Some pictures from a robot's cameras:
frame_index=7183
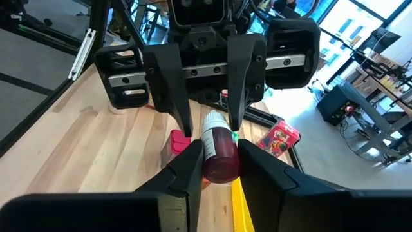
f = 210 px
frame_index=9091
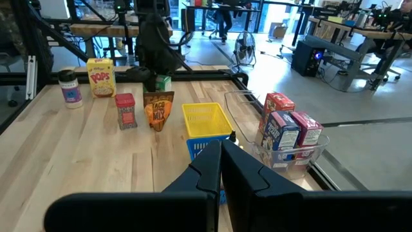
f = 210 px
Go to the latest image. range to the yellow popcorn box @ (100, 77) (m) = 0.67
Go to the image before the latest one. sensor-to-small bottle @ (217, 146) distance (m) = 0.10
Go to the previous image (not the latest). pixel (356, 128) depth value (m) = 3.21
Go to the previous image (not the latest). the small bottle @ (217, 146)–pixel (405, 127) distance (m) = 3.61
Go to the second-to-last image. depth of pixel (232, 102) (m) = 0.13
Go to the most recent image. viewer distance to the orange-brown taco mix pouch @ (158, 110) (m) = 0.56
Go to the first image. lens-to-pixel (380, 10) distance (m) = 3.66
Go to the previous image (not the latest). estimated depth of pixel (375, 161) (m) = 2.93
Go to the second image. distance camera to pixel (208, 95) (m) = 0.80
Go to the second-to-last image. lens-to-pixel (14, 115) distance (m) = 0.43
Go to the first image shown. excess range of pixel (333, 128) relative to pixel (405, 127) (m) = 0.52
